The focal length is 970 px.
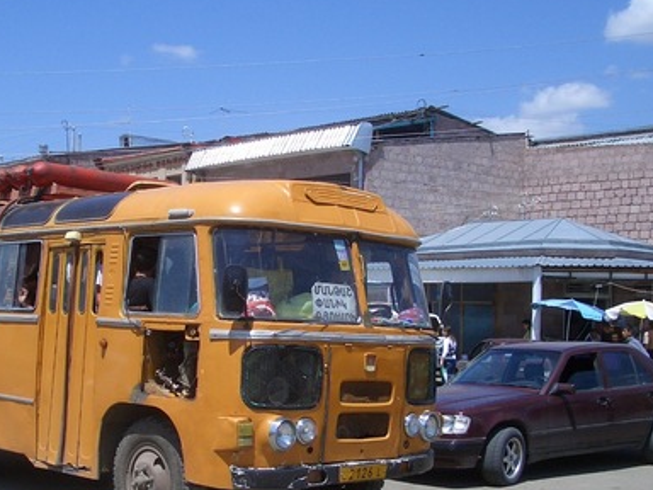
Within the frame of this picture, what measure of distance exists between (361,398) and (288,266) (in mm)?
1219

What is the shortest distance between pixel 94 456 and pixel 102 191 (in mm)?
3119

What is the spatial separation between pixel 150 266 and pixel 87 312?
800 millimetres

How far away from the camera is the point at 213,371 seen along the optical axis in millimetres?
6991

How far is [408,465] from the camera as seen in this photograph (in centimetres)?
804

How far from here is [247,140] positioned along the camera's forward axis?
32917 mm

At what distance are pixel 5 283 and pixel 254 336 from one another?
11.4 ft

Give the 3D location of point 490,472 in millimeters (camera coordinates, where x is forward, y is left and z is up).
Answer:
(10810, -1812, -2516)

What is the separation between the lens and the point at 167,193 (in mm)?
7910

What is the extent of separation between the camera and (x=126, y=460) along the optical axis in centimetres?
774

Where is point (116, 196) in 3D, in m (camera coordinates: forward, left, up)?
(8.44, 1.86, 0.43)

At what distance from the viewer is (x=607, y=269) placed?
26.0m

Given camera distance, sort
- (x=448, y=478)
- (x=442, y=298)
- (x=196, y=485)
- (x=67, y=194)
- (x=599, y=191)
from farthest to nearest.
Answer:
(x=599, y=191) → (x=442, y=298) → (x=448, y=478) → (x=67, y=194) → (x=196, y=485)

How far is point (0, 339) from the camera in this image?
29.8 ft

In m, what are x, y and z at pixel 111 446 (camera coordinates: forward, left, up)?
(8.00, 1.81, -1.70)

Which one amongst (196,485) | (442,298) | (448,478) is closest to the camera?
(196,485)

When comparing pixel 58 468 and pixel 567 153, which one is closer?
pixel 58 468

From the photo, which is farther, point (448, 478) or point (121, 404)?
point (448, 478)

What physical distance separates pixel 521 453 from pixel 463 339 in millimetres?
18967

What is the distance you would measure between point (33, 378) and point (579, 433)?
6527 mm

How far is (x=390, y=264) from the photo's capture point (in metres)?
8.33

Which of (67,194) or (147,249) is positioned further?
(67,194)

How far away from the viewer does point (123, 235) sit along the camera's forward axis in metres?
7.99
